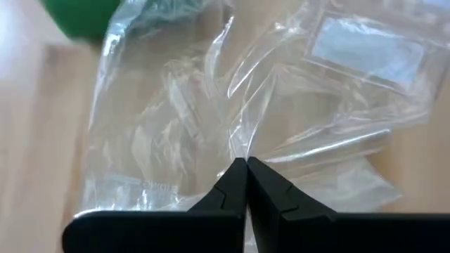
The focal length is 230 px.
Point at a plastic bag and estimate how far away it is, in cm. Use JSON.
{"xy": [230, 83], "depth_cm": 19.7}
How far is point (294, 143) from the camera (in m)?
0.190
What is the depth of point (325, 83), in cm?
19.8
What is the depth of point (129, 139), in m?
0.190
